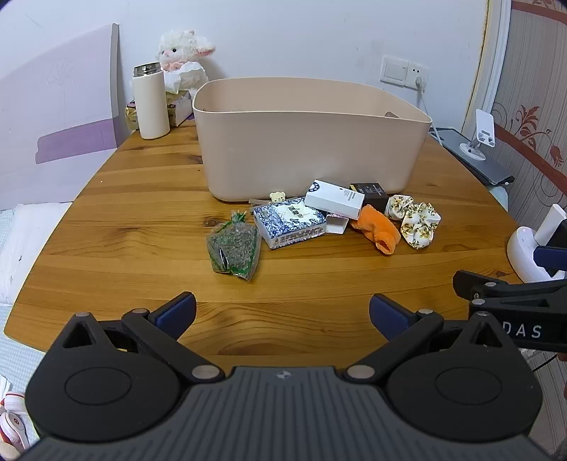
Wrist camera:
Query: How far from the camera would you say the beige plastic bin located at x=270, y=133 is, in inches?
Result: Somewhere near 10 in.
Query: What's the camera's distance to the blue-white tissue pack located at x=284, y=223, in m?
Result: It's roughly 0.26 m from the lens.
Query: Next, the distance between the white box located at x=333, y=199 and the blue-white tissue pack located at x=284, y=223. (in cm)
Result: Roughly 6 cm.
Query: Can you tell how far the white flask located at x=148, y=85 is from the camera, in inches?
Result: Approximately 15 in.
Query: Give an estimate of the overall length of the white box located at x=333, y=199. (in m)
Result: I'd put the white box located at x=333, y=199 at 0.06 m.
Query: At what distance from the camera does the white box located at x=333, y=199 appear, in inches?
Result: Looks like 11 in.
